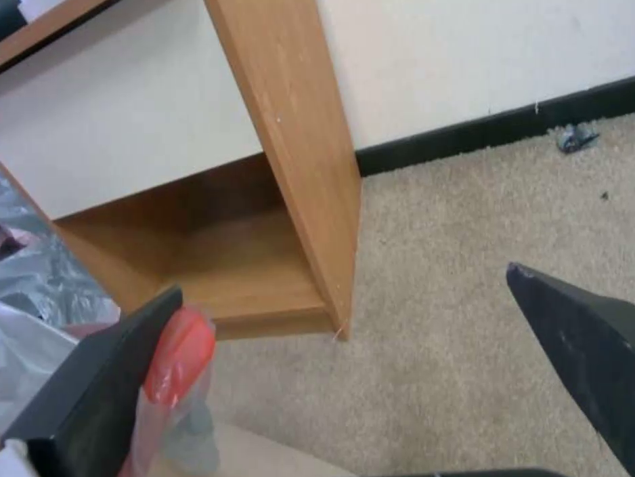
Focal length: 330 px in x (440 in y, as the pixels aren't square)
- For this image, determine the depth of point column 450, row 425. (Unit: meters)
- 0.414 meters
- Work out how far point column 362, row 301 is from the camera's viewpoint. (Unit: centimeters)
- 56.3 centimeters
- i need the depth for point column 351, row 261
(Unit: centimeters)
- 58.8 centimeters
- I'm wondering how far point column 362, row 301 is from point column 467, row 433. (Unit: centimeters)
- 21.8 centimeters
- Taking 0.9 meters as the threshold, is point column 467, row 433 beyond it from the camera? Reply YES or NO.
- NO
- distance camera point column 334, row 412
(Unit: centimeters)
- 47.7 centimeters
